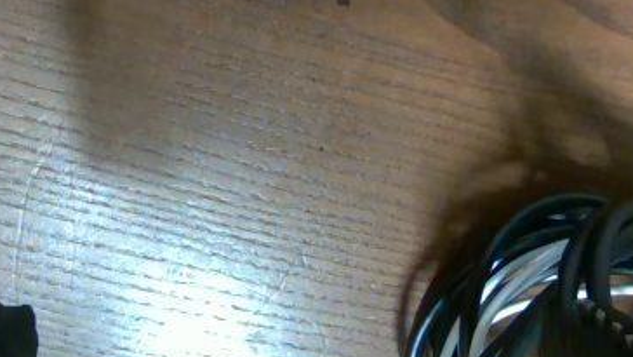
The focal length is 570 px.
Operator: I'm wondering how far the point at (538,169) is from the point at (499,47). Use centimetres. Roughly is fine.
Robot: 4
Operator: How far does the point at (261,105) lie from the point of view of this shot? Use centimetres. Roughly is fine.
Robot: 15
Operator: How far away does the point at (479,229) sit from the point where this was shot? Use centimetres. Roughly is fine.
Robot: 18
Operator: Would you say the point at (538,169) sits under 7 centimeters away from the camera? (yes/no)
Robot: no
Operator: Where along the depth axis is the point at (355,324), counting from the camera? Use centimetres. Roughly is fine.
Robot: 18
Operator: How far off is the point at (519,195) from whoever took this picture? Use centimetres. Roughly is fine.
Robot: 18
